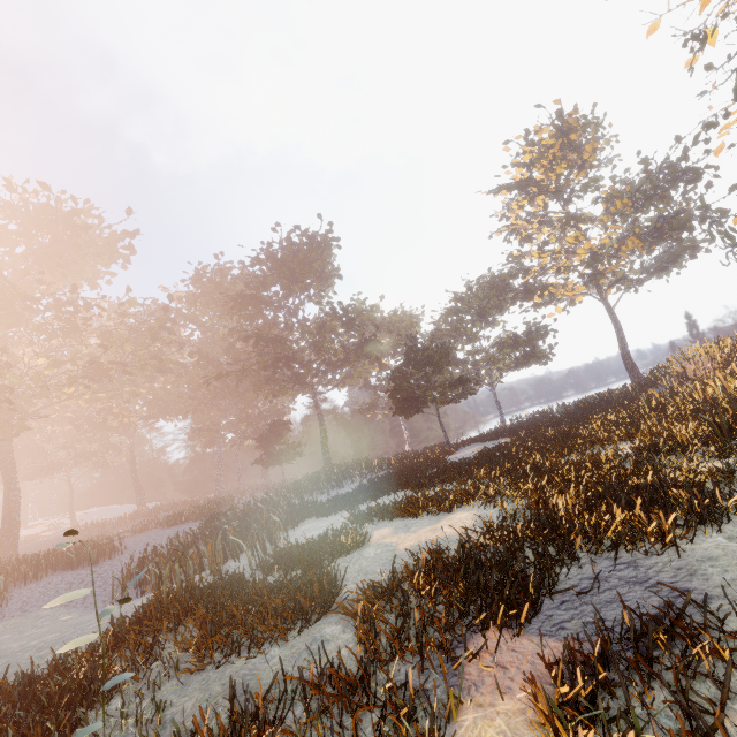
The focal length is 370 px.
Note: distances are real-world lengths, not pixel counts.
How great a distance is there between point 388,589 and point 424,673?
2.10 m

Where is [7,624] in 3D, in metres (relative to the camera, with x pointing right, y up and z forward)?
(-12.83, -9.10, 13.09)

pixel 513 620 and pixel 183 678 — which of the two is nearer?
pixel 513 620

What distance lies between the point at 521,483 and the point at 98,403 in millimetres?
52540

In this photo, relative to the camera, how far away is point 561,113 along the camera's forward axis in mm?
41281

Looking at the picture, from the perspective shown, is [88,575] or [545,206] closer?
[88,575]

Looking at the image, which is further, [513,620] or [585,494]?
[585,494]

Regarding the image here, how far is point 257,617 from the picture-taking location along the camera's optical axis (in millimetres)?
6203

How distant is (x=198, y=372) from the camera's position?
170 ft

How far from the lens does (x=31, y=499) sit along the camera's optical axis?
254ft

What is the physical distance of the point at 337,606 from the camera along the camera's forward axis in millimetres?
5777

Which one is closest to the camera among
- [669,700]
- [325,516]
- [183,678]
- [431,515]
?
[669,700]

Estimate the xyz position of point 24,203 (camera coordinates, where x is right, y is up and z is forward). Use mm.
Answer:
(-31133, 14967, 33375)

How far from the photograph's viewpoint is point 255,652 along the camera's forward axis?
5164 millimetres

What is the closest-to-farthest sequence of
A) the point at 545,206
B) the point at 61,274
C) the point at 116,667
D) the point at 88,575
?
the point at 116,667, the point at 88,575, the point at 61,274, the point at 545,206

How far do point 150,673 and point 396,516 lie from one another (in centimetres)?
692

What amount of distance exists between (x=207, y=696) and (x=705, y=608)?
5.50 m

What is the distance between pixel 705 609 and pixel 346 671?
3.59 m

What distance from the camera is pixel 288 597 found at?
270 inches

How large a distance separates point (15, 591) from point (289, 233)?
35.0m

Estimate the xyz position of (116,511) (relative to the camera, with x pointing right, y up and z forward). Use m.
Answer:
(-45.54, -25.95, 66.69)

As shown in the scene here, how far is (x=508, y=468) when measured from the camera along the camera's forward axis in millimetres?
12062

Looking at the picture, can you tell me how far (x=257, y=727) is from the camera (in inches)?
141
